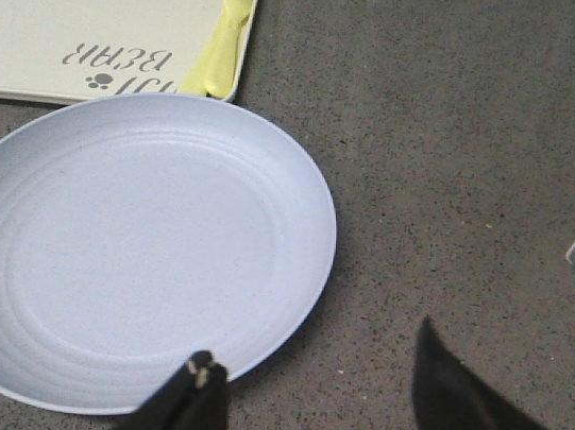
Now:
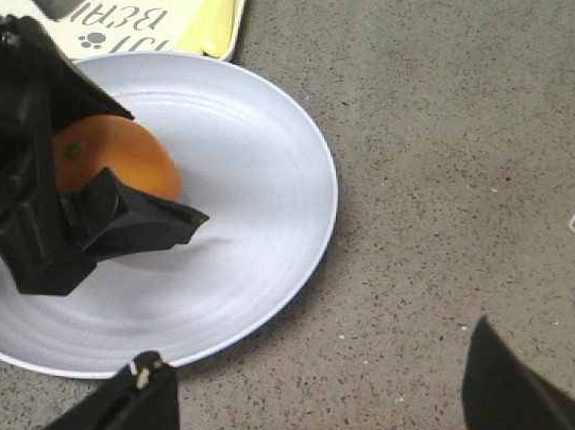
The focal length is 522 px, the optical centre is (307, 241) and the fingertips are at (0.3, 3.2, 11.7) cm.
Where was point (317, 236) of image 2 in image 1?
[316, 271]
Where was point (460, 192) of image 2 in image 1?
[456, 228]
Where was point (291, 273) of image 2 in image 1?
[291, 308]
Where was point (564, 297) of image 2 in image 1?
[560, 332]
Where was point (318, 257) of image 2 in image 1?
[317, 292]
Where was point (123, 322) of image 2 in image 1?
[125, 358]
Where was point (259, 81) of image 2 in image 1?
[259, 121]
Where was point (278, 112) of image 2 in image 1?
[279, 150]
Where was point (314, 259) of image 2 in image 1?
[313, 294]
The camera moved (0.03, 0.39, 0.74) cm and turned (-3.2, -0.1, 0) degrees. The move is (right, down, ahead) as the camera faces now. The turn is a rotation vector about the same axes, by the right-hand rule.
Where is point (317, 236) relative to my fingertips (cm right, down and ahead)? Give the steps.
Same point in image 1: (316, 271)
Lens distortion: small
Corrected for the turn = (316, 271) rotated by (3.2, 0.1, 0) degrees = (317, 242)
Parallax in y = 242 - 236 = 6 px, too small to triangulate
Depth ≈ 28.7 cm
Right of the camera = (x - centre x) × depth / focal length = (317 - 307) × 28.7 / 522 = 0.5 cm
Down from the camera = (y - centre y) × depth / focal length = (236 - 241) × 28.7 / 522 = -0.3 cm
Offset = (right, down, depth) - fingertips = (0.5, -0.3, 28.7) - (0.3, 3.2, 11.7) = (0.2, -3.5, 17.0) cm
Is that point where the fingertips would close? no
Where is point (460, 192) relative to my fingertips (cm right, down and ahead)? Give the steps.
Same point in image 1: (456, 228)
Lens distortion: small
Corrected for the turn = (456, 228) rotated by (3.2, 0.1, 0) degrees = (457, 199)
Parallax in y = 199 - 192 = 7 px, too small to triangulate
Depth ≈ 34.3 cm
Right of the camera = (x - centre x) × depth / focal length = (460 - 307) × 34.3 / 522 = 10.1 cm
Down from the camera = (y - centre y) × depth / focal length = (192 - 241) × 34.3 / 522 = -3.2 cm
Offset = (right, down, depth) - fingertips = (10.1, -3.2, 34.3) - (0.3, 3.2, 11.7) = (9.8, -6.4, 22.6) cm
Is that point where the fingertips would close? no
